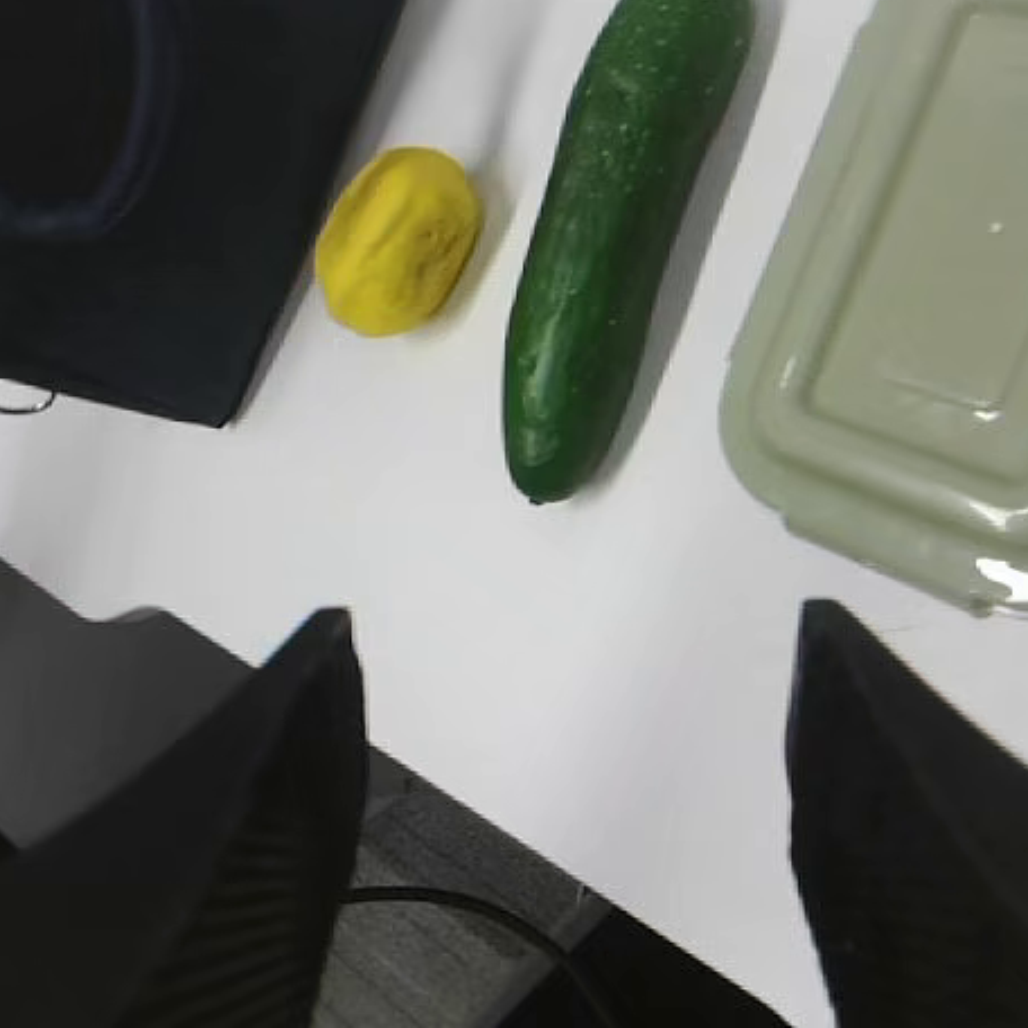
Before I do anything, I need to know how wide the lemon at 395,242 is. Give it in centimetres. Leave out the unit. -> 5.0
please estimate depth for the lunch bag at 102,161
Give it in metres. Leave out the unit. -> 0.336
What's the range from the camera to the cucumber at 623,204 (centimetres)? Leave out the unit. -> 32.5
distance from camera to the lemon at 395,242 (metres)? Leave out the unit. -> 0.374
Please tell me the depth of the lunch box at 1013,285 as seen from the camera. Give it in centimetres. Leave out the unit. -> 22.9
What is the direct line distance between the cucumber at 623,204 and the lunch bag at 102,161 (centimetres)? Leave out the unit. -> 15.8
